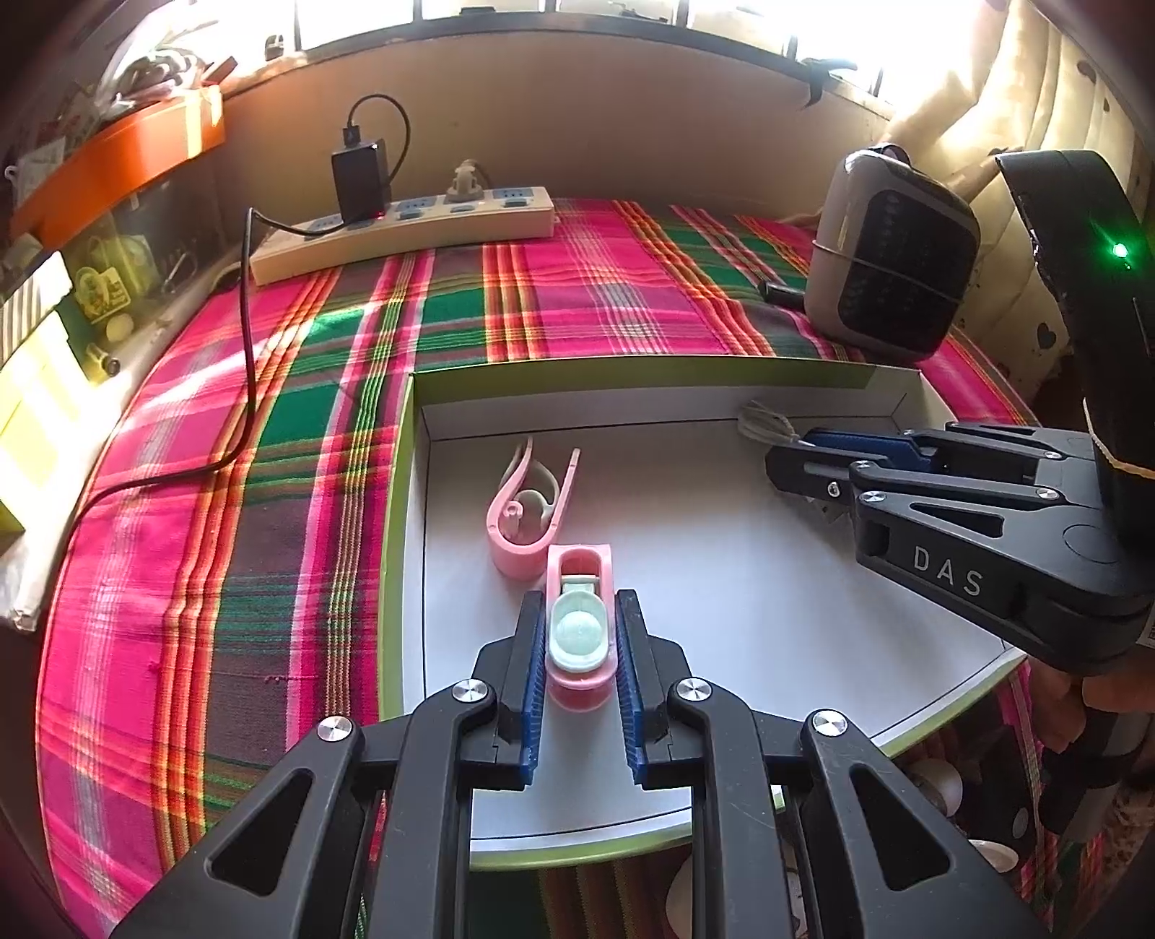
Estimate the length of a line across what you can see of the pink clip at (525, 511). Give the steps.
Real size ≈ 3.8 cm
Endpoints: (505, 574), (541, 464)
Size in pixels = √((541 − 505)² + (574 − 464)²) = 116 px
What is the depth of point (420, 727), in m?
0.066
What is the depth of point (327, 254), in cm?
26.9
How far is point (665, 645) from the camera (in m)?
0.095
